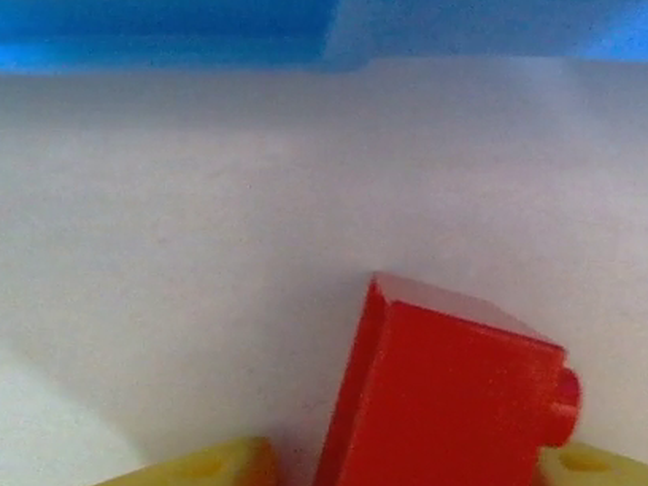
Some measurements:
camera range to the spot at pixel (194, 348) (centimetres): 9.3
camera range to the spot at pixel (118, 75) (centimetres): 9.1
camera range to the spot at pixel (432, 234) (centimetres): 9.2
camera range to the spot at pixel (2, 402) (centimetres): 9.4
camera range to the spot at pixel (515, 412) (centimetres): 6.7
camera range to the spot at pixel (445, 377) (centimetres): 6.6
